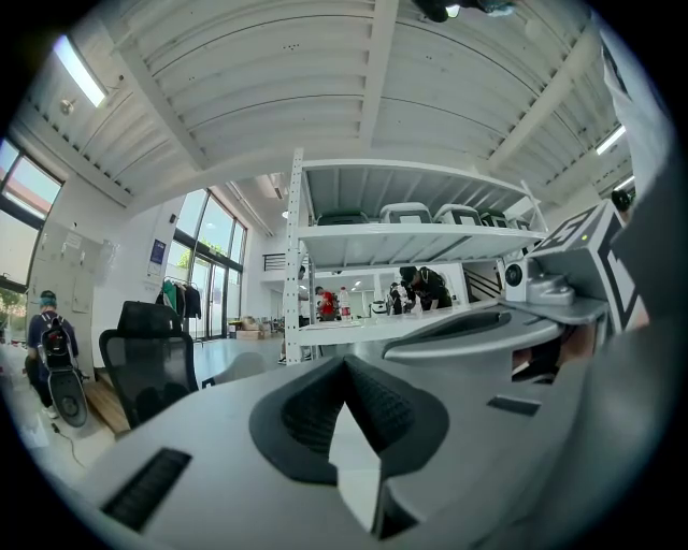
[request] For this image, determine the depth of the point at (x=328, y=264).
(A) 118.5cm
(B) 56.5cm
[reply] A
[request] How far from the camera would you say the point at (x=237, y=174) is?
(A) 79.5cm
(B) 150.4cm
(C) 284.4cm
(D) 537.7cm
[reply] B
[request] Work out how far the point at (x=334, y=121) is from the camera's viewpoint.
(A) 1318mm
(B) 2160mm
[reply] A
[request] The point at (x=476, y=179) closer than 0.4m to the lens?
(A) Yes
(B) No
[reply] B
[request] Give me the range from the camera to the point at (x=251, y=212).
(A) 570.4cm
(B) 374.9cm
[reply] A
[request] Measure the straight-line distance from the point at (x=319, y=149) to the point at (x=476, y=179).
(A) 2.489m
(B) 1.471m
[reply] B
